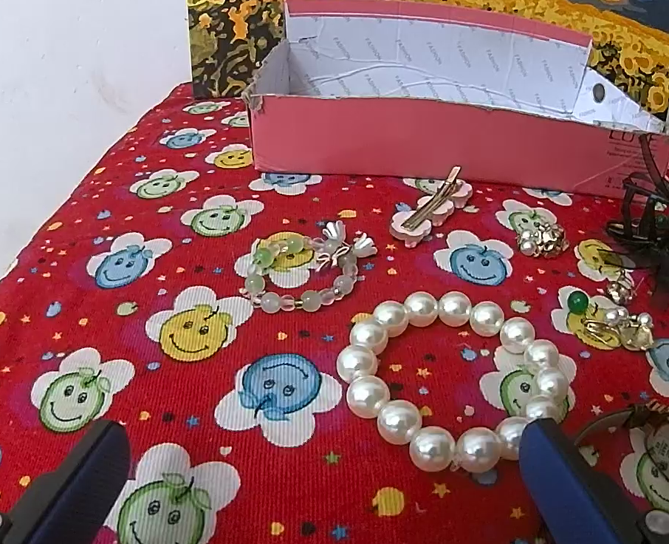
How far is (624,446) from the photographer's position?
121mm

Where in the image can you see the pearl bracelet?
(450, 378)

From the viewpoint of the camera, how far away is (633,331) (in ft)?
0.52

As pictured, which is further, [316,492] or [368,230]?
[368,230]

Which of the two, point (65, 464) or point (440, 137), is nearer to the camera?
point (65, 464)

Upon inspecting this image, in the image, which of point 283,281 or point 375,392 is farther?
point 283,281

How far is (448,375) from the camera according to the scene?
0.15 meters

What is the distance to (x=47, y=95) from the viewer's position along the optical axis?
43.3 centimetres

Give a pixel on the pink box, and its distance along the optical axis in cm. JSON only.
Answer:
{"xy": [424, 142], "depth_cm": 24.0}

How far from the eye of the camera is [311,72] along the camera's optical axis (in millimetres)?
371

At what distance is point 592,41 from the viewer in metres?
0.34

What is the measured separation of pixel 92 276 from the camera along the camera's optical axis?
188 mm

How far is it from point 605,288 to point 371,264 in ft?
0.37

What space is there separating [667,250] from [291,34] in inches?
12.63

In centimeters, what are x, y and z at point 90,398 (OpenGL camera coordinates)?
(-8.5, -4.3, -13.7)

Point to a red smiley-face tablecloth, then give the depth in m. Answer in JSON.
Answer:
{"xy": [298, 522], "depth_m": 0.109}

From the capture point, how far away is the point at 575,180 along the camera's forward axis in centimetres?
24.7

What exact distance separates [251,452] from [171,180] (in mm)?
183

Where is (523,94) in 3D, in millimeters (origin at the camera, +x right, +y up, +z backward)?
(174, 165, -371)

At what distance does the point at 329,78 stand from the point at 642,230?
281 millimetres
